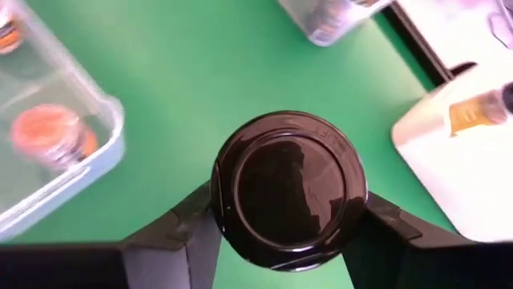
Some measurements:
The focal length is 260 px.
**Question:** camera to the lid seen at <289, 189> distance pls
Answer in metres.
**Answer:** About 0.08 metres

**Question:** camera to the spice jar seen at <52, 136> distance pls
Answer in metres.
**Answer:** About 0.18 metres

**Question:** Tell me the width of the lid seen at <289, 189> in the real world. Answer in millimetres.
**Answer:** About 47 millimetres

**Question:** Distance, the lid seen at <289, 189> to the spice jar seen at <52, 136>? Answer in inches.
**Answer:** About 7 inches

